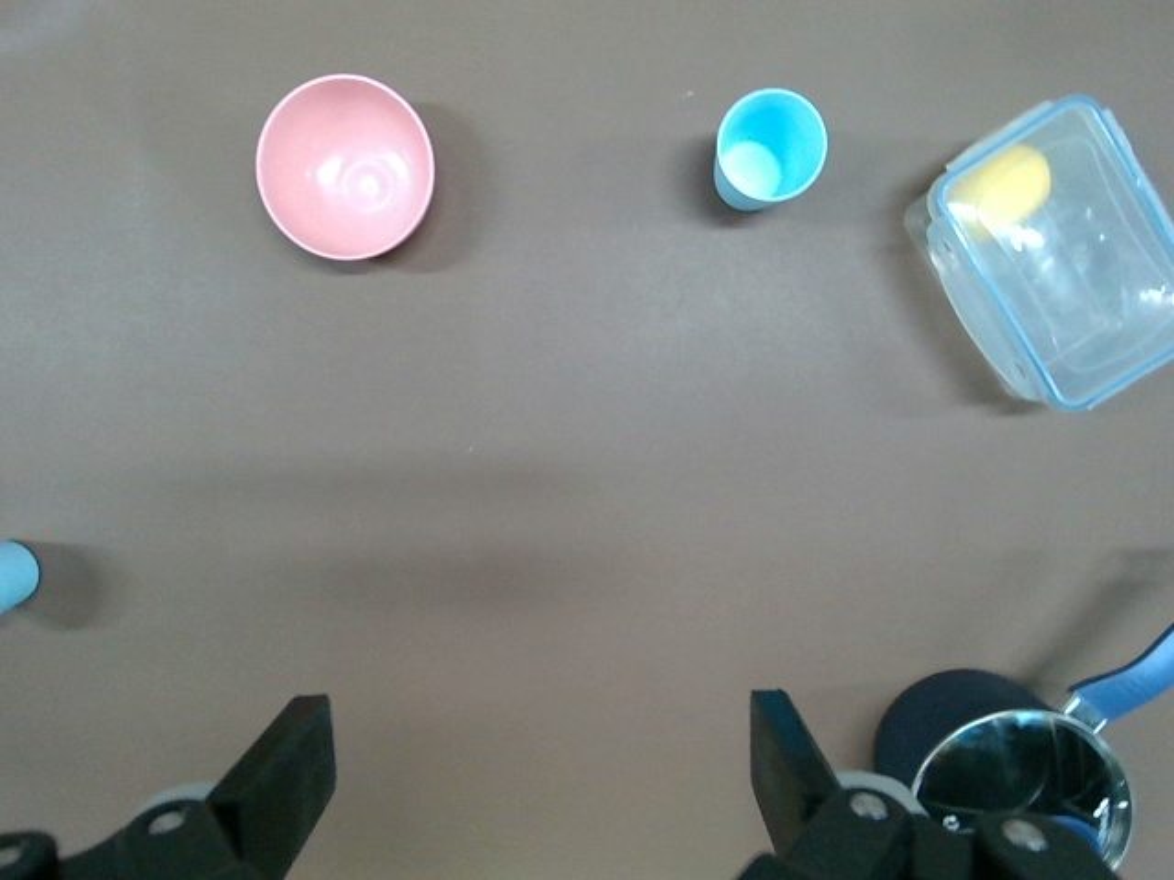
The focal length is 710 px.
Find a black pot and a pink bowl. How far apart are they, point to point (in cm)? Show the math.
Black pot: at (1018, 791), depth ≈ 58.8 cm
Pink bowl: at (345, 165), depth ≈ 57.7 cm
Difference in the image plane ≈ 76.2 cm
Depth difference = 58.8 - 57.7 = 1.1 cm
Distance = √(difference in the image plane² + depth difference²) = √(76.2² + 1.1²) = 76.2 cm
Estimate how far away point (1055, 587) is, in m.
0.614
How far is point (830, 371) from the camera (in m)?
0.597
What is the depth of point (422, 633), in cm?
62.8
